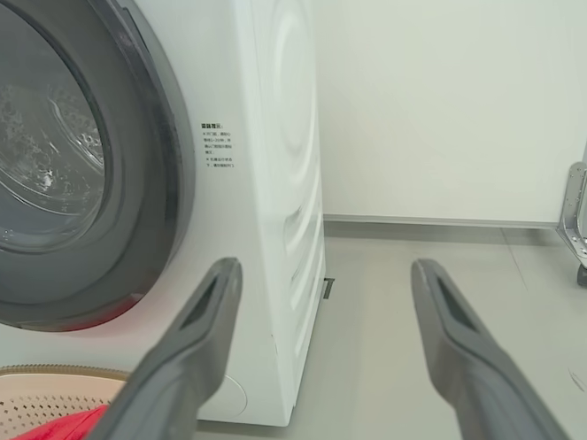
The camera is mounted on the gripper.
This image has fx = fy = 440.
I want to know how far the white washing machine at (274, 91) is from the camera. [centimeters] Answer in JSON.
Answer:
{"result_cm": 51.7}
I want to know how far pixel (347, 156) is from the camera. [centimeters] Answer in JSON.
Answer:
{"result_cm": 103.0}
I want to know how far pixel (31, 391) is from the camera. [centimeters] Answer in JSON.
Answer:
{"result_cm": 57.1}
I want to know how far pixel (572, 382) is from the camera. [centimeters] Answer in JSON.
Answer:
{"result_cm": 65.2}
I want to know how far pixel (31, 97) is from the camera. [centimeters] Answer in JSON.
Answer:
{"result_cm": 47.1}
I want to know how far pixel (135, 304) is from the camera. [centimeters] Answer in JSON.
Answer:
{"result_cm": 48.6}
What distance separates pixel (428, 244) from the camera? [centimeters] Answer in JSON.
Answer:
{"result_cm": 112.0}
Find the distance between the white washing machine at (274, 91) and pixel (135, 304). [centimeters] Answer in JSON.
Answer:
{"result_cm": 28.9}
